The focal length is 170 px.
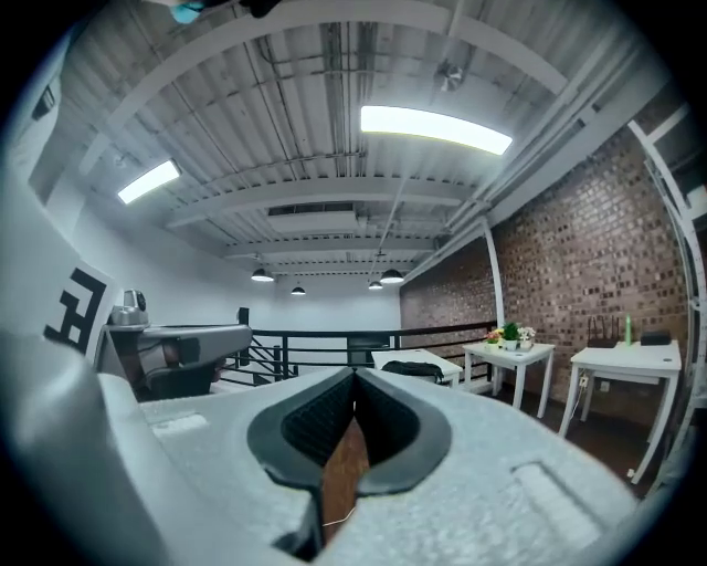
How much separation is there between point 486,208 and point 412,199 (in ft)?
4.242

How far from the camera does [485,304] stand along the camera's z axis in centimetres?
233.2

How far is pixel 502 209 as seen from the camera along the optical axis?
1821mm

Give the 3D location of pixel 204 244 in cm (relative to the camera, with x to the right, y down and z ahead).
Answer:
(-360.8, -95.6, 315.0)

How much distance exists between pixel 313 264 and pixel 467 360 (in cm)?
485.1

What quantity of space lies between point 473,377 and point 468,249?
219.5 cm

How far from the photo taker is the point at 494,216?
6.549 feet

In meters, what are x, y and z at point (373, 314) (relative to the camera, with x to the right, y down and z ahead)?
(0.670, 1.079, 5.944)

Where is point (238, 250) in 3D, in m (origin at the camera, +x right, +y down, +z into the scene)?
(-3.097, -0.906, 3.837)

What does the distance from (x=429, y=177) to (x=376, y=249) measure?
2062 millimetres

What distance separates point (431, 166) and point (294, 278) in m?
5.516

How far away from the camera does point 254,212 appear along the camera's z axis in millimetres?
2681

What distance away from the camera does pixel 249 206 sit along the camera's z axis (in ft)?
6.683

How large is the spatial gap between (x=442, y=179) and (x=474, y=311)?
7.412 feet

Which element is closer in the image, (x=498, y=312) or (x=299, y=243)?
(x=498, y=312)

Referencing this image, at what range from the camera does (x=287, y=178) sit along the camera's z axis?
6.548ft

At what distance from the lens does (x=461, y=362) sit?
288.1 centimetres

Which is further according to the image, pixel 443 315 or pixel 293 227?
pixel 443 315

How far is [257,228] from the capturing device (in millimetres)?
3223

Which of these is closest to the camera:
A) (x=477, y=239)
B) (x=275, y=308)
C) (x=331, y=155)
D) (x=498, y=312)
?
(x=331, y=155)

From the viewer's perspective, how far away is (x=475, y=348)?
5.060 feet

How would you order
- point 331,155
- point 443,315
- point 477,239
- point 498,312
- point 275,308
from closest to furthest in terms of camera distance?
point 331,155 → point 498,312 → point 477,239 → point 443,315 → point 275,308

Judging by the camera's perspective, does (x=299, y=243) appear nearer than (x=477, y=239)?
No
